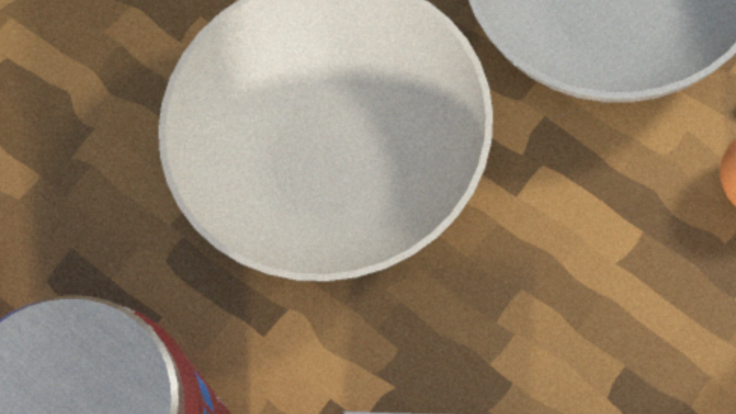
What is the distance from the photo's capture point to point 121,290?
0.699m

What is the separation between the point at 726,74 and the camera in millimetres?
708

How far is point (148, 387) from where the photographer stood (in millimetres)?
547

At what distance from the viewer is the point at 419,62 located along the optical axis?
70.4 centimetres

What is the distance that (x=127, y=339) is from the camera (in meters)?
0.554

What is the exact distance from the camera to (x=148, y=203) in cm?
71.3

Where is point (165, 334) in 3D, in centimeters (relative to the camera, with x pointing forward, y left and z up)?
(57.4, 7.5, -4.7)

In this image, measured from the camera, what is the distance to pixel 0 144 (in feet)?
2.398

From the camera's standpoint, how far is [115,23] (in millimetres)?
748

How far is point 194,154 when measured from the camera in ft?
2.267
